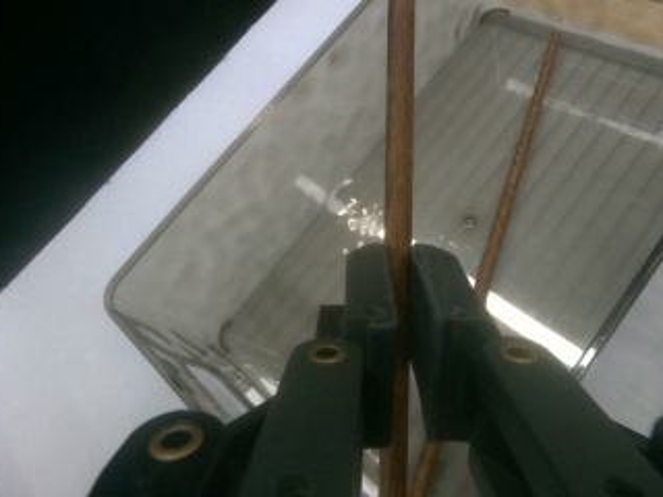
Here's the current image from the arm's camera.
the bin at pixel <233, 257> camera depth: 22.5 centimetres.
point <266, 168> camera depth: 21.1 centimetres.
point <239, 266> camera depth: 23.0 centimetres.
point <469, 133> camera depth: 24.0 centimetres.
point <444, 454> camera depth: 18.4 centimetres.
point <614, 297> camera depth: 18.3 centimetres.
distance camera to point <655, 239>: 18.5 centimetres.
